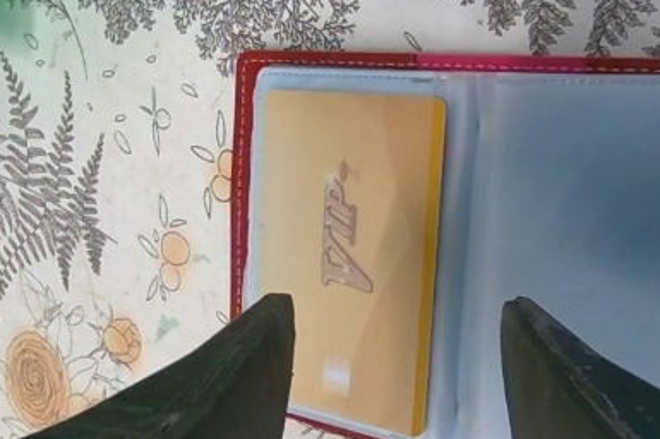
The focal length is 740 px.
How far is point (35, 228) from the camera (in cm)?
27.7
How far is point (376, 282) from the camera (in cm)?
18.9
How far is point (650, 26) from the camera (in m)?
0.160
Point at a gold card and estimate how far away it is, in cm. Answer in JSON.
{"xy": [348, 160], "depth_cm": 19.0}
